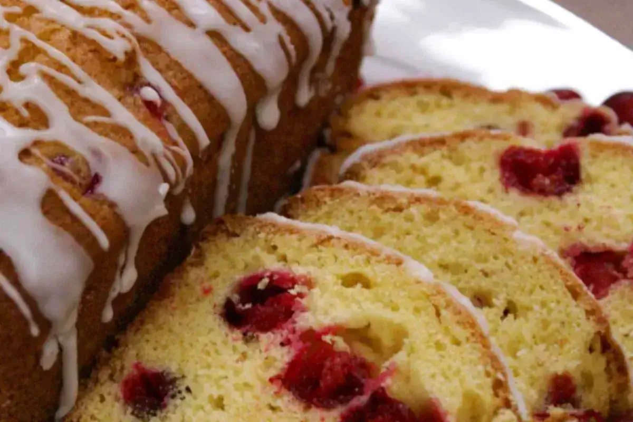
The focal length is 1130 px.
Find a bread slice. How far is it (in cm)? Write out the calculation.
Location: (453, 114)
Endpoints: (332, 122), (608, 109)
Size in the image = sqrt((608 - 332)**2 + (122 - 109)**2) = 276 px
Physical size ~ 8.9 cm
Depth = focal length * physical size / size in the image = 1130 * 8.9 / 276 = 36.4 cm
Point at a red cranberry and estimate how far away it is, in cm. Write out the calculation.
Location: (325, 374)
Endpoints: (284, 372), (369, 377)
Size in the image = sqrt((369 - 284)**2 + (377 - 372)**2) = 85 px
Physical size ~ 2.0 cm
Depth = focal length * physical size / size in the image = 1130 * 2.0 / 85 = 26.6 cm
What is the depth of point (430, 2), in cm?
44.5
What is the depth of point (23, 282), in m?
0.240
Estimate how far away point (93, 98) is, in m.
0.257
